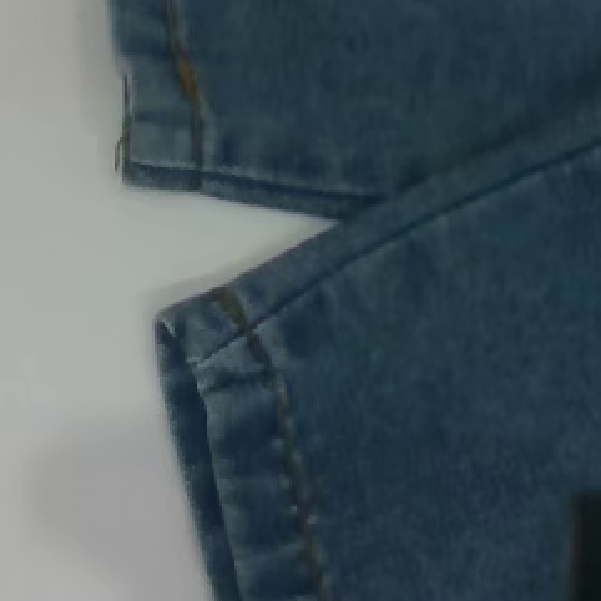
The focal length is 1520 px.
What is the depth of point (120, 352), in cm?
28.6
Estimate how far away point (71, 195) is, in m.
0.29
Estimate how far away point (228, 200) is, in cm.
29.6
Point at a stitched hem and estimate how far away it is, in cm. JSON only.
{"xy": [228, 402], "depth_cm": 28.4}
